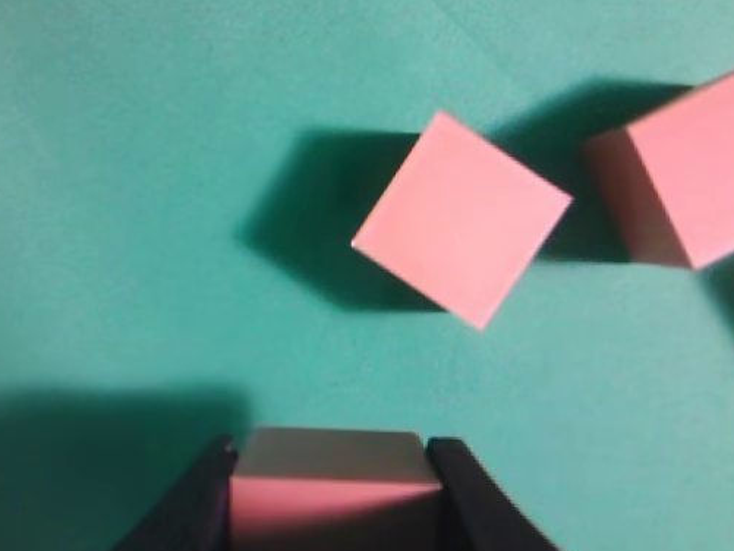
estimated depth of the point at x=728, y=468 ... 17.1 centimetres
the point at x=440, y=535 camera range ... 10.4 centimetres
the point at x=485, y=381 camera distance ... 16.9 centimetres
